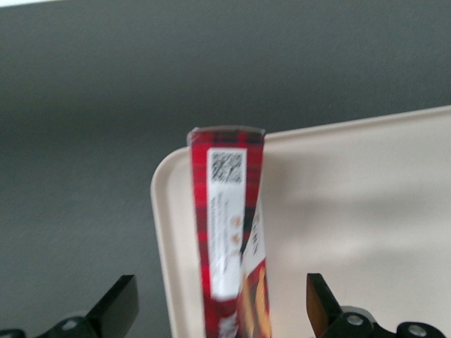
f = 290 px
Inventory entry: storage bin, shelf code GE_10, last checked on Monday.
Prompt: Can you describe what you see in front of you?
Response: A tall, narrow package with a red and black plaid pattern and a white label with a square code stands upright near the middle of the view. Behind it and to the right is a pale, off-white tray with rounded corners, resting on a dark grey surface. Two dark gripper fingers show at the bottom edge, one on each side.

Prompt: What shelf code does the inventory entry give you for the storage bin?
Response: The shelf code is GE_10.

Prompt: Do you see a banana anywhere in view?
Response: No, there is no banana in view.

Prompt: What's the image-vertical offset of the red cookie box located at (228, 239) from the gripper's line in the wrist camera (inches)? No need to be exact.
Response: 1 inch up.

